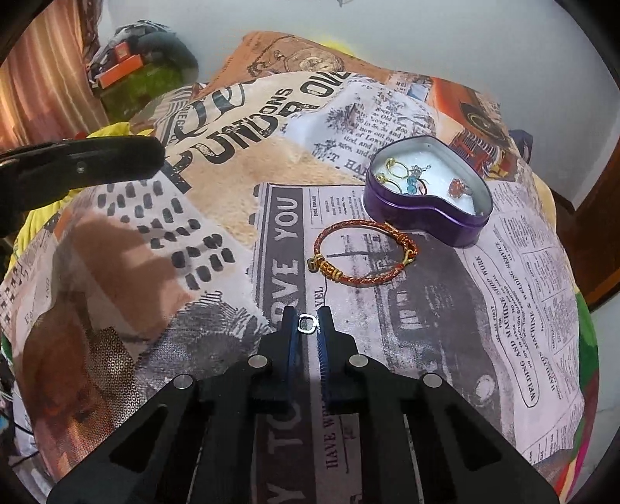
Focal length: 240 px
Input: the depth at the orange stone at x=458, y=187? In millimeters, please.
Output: It's about 155 millimeters away.
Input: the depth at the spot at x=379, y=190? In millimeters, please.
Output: It's about 153 millimeters away.
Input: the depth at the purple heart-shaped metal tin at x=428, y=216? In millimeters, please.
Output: It's about 150 millimeters away.
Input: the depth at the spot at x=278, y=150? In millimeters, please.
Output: It's about 196 millimeters away.
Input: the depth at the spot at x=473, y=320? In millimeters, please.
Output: It's about 112 millimeters away.
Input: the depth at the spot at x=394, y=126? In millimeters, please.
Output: It's about 210 millimeters away.
